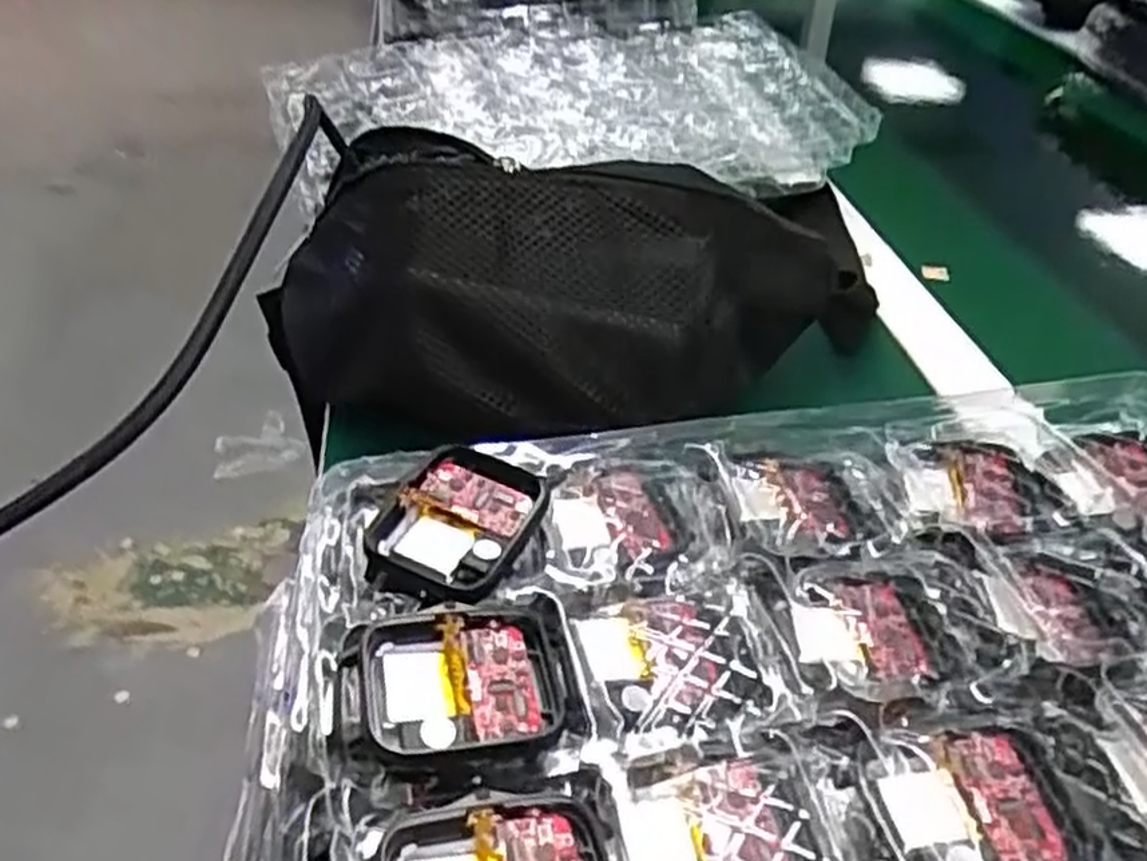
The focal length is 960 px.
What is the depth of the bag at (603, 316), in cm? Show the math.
Edges: (262, 316), (854, 248)
Real size: about 27.7 cm
Size in pixels = sqrt((854 - 262)^2 + (316 - 248)^2) = 596 px
Depth = focal length * real size / size in pixels = 960 * 27.7 / 596 = 44.6 cm
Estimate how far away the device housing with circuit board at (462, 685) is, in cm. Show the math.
Edges: (361, 690), (566, 690)
Real size: about 4.7 cm
Size in pixels = 566 - 361 = 205 px
Depth = focal length * real size / size in pixels = 960 * 4.7 / 205 = 22.0 cm
